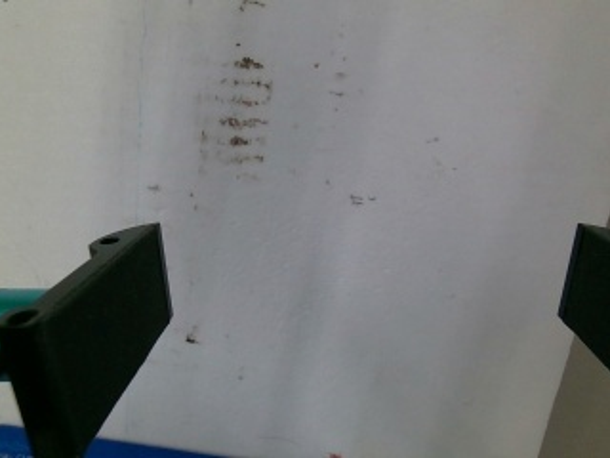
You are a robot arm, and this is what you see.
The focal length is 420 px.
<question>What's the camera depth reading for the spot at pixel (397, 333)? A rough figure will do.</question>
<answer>28 cm</answer>
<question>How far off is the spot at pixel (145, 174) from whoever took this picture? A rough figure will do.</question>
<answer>26 cm</answer>
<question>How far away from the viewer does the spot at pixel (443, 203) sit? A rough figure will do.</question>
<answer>26 cm</answer>
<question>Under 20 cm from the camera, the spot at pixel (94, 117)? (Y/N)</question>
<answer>N</answer>
